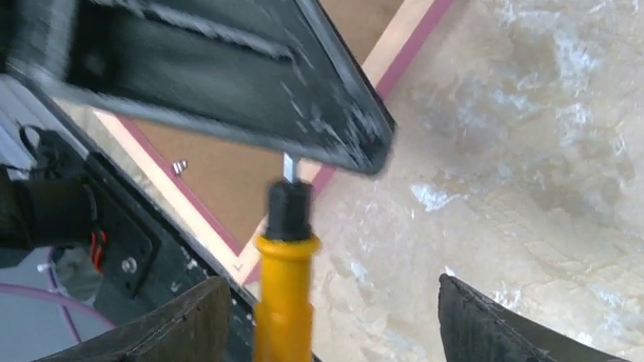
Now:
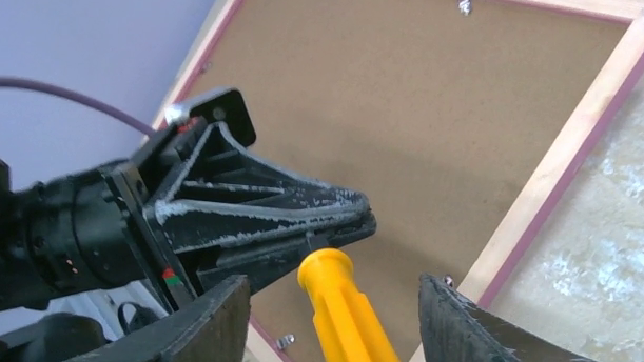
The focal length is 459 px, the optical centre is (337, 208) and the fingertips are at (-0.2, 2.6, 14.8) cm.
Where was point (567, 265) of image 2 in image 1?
[433, 99]
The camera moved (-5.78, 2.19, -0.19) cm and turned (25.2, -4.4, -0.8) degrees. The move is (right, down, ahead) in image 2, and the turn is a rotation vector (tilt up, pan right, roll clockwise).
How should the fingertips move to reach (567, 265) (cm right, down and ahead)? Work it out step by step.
In image 1: (433, 99)
Lens distortion: small
With the camera's turn undone = (433, 99) rotated by (-25.2, 4.4, 0.8) degrees = (470, 306)
Parallax in x = 470 - 567 = -97 px
Pixels from centre = 470 - 337 = 133 px
Depth = (focal length * move right - pixels from centre * move ahead) / parallax = (459 * (-5.78) - 133 * (-0.19)) / (-97) = (-2653.02 - (-25.27)) / (-97) = -2627.75 / (-97) = 27.1 cm
Right of the camera = (x - centre x) * depth / focal length = (567 - 337) * 27.1 / 459 = 13.6 cm
Down from the camera = (y - centre y) * depth / focal length = (265 - 208) * 27.1 / 459 = 3.4 cm
From the fingertips = (right, down, depth) - fingertips = (13.6, 3.4, 27.1) - (-0.2, 2.6, 14.8) = (13.8, 0.8, 12.3) cm
If I closed now, would that point be between the fingertips? no
